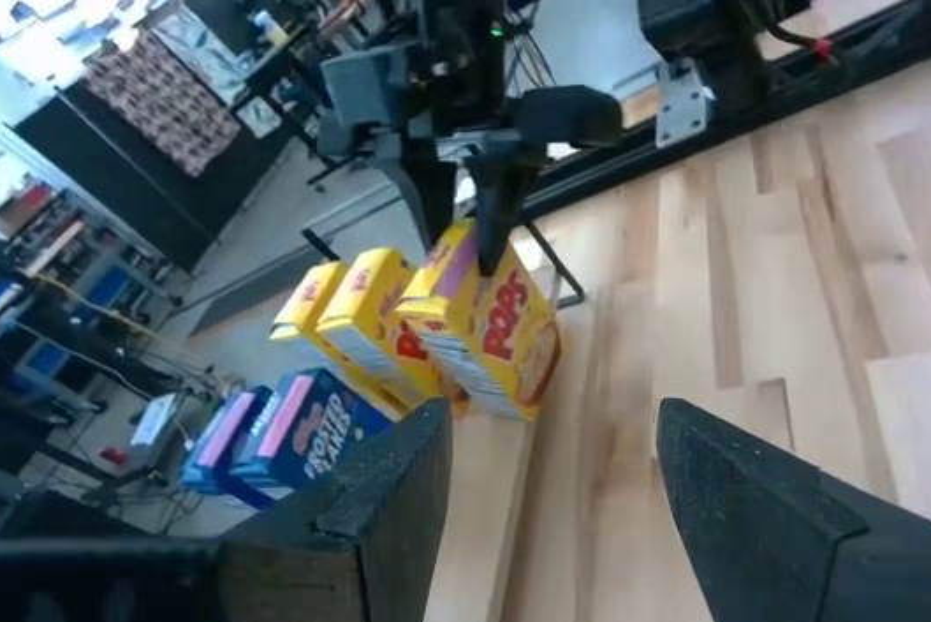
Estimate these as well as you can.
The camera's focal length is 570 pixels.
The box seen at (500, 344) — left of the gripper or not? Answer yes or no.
yes
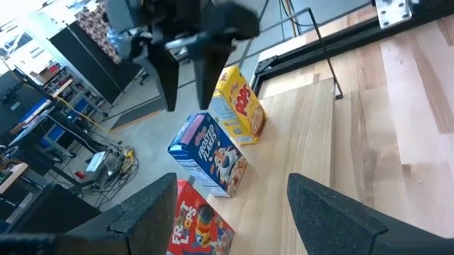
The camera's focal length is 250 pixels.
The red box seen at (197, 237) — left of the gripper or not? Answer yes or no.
yes
